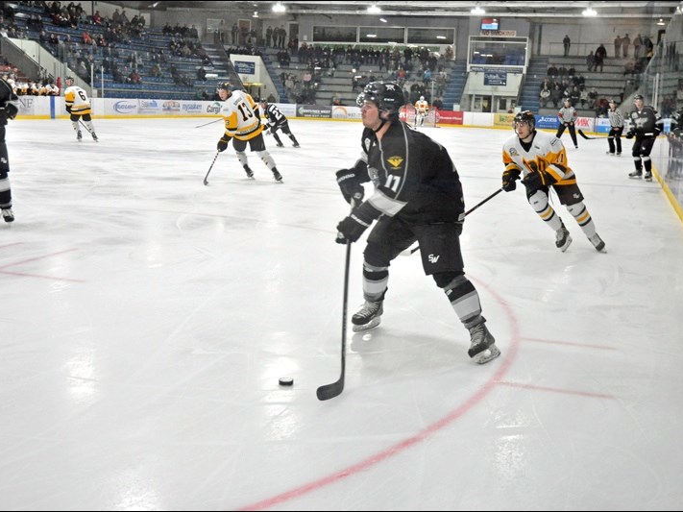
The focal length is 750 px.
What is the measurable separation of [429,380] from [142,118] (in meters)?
20.4

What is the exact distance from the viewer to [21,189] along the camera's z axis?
712cm

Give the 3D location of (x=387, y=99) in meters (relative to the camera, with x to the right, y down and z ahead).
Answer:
(0.16, -0.56, 2.68)

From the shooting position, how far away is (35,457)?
199cm

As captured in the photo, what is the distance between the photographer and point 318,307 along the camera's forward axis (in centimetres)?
372

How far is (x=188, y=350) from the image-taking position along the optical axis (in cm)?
302

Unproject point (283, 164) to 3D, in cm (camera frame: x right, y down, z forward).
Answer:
(-80, -126, 1040)

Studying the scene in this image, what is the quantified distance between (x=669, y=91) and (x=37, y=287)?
8083mm

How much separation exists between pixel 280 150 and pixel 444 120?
11.4 meters

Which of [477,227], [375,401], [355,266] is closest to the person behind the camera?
[375,401]

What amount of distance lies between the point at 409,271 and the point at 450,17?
22.2 meters

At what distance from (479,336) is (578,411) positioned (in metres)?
0.57

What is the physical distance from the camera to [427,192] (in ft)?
9.53

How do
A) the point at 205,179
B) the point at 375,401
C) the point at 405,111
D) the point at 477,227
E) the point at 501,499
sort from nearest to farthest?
the point at 501,499 → the point at 375,401 → the point at 405,111 → the point at 477,227 → the point at 205,179

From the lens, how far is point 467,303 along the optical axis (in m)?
2.96

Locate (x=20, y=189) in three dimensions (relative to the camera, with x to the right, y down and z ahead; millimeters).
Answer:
(-3025, -625, 7115)

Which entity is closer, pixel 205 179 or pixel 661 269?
pixel 661 269

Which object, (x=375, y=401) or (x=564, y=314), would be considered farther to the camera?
(x=564, y=314)

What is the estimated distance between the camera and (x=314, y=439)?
221cm

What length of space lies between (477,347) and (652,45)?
15621 mm

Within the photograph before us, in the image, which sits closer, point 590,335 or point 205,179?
point 590,335

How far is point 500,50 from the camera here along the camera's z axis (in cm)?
2446

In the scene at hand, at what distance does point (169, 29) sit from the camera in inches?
350
